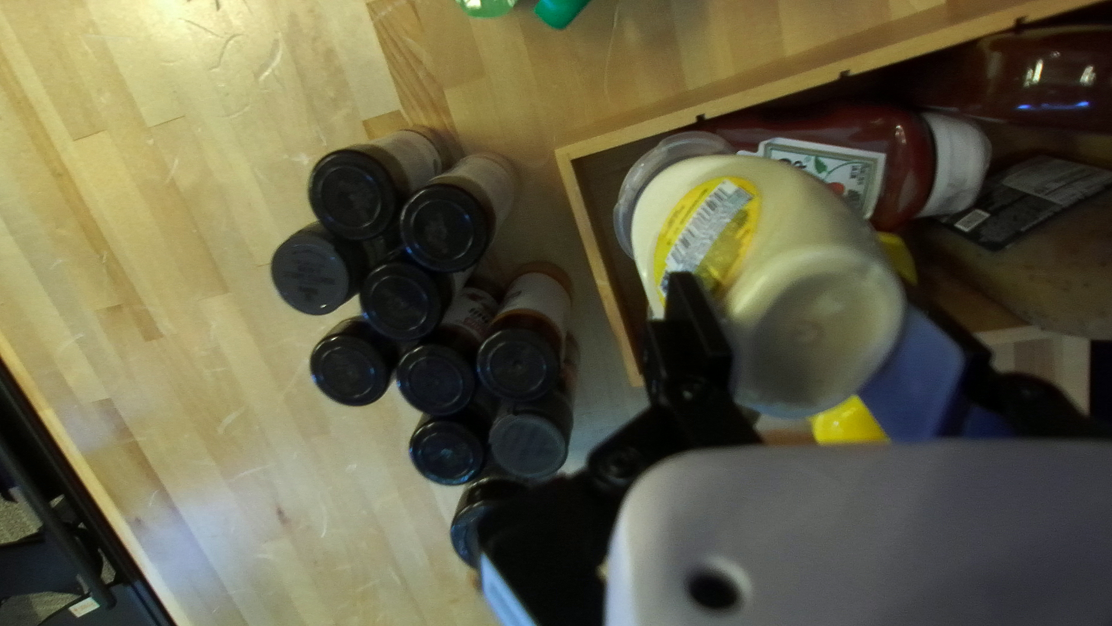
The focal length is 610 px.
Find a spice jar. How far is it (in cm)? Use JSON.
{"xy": [523, 348], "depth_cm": 31.3}
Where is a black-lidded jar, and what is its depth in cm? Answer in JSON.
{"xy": [353, 359], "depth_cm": 32.5}
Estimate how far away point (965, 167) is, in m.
0.297
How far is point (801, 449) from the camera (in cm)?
8.0
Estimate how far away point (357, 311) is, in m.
0.434
